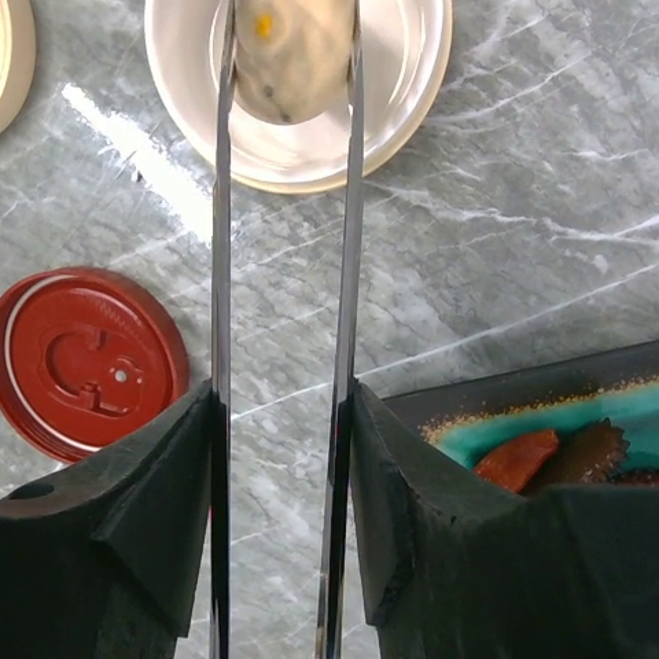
Tool tip moves 0.03 m along its heading. Still short of the food at (293, 41) afterwards?
1: No
2: Yes
Answer: 2
Estimate the straight-line distance from the gripper tips to the red lid at (85, 357).
1: 0.411 m
2: 0.196 m
Answer: 2
How far must I translate sideways so my jaws align with the food at (293, 41), in metres?
Answer: 0.003 m to the right.
